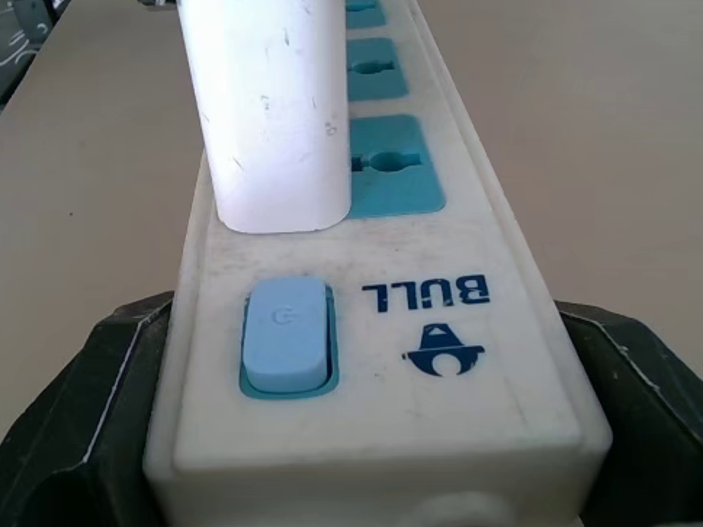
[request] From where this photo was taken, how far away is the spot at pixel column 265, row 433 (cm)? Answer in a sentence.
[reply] The spot at pixel column 265, row 433 sits 6.7 cm from the camera.
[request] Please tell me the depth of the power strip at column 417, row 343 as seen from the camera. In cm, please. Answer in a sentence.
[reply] The power strip at column 417, row 343 sits 7.7 cm from the camera.
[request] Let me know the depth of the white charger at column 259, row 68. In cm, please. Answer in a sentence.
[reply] The white charger at column 259, row 68 lies at roughly 7.7 cm from the camera.
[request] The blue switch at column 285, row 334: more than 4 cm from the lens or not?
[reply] Yes.
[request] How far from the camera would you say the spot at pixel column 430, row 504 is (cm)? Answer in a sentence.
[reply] In this image, the depth of the spot at pixel column 430, row 504 is roughly 7.1 cm.
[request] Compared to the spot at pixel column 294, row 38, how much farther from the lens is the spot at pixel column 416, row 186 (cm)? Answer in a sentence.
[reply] Taking the spot at pixel column 294, row 38 as the reference, the spot at pixel column 416, row 186 is farther away by 2.5 cm.
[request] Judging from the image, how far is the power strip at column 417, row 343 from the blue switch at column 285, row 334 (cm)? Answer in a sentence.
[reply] Measured in 3D, the distance from the power strip at column 417, row 343 to the blue switch at column 285, row 334 is 1.8 cm.
